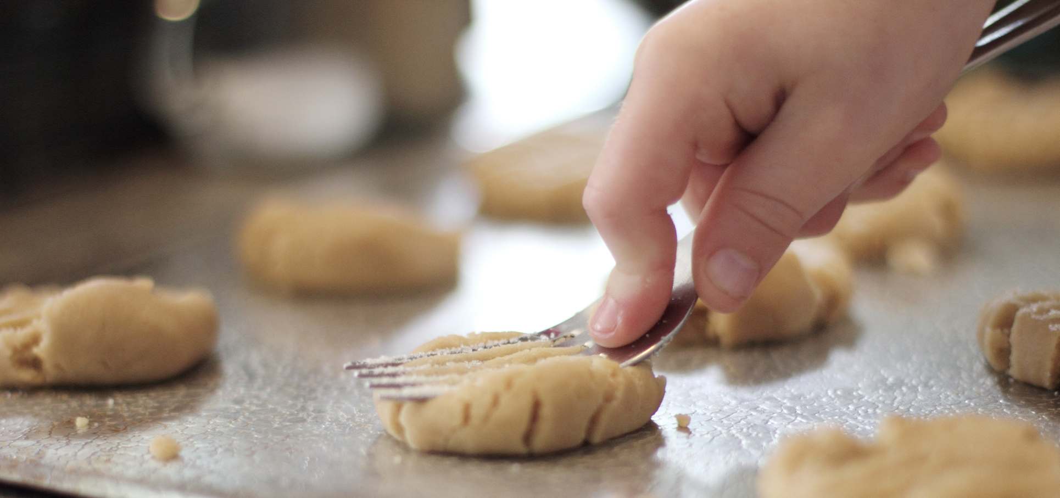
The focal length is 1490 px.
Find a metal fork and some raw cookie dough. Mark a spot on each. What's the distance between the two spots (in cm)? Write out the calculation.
Metal fork: pixel (558, 335), depth ≈ 29.8 cm
Raw cookie dough: pixel (524, 401), depth ≈ 26.6 cm
Offset in the image plane ≈ 1.2 cm
Depth offset = 29.8 - 26.6 = 3.2 cm
Total distance = sqrt(offset in the image plane^2 + depth offset^2) = sqrt(1.2^2 + 3.2^2) = 3.4 cm
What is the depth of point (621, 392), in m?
0.274
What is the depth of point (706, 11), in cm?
25.8
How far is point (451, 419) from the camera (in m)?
0.266
